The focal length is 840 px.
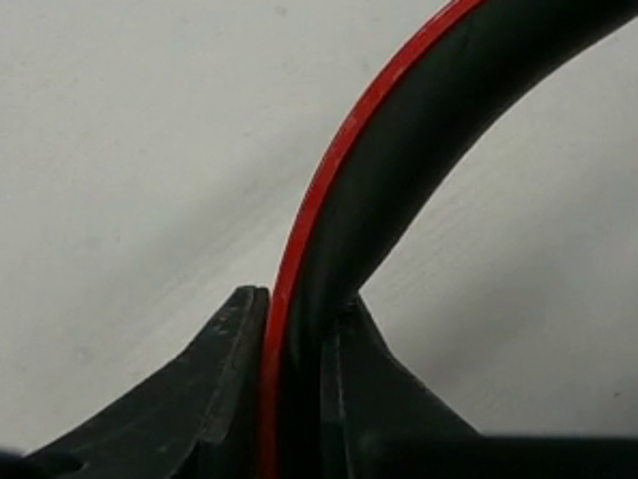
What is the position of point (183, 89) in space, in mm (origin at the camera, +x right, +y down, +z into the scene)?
(-49, -55, 306)

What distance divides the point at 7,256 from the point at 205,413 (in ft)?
0.719

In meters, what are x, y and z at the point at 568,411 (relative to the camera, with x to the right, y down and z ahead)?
(0.084, 0.057, 0.282)

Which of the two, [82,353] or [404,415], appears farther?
[82,353]

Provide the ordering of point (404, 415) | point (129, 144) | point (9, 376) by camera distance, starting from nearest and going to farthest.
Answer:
point (404, 415)
point (9, 376)
point (129, 144)

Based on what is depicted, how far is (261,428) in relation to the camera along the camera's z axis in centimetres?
11.5

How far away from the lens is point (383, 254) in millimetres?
121

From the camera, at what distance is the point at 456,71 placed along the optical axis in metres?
0.113

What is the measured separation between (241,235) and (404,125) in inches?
7.23

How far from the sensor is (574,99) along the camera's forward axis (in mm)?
310

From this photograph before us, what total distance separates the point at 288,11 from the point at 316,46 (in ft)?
0.058

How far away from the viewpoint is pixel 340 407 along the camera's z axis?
0.303 feet

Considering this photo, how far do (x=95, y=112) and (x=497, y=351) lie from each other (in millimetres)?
165

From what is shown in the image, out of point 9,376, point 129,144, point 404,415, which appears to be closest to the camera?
point 404,415

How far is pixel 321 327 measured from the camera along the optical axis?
0.119 m

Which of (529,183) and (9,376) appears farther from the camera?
(529,183)

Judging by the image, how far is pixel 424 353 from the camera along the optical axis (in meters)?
0.285

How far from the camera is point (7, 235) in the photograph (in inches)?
11.42

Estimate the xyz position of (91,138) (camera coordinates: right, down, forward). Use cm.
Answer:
(-8.1, -3.6, 30.0)

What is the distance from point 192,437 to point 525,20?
0.227 ft

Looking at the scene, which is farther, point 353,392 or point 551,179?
point 551,179

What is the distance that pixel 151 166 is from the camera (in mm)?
298
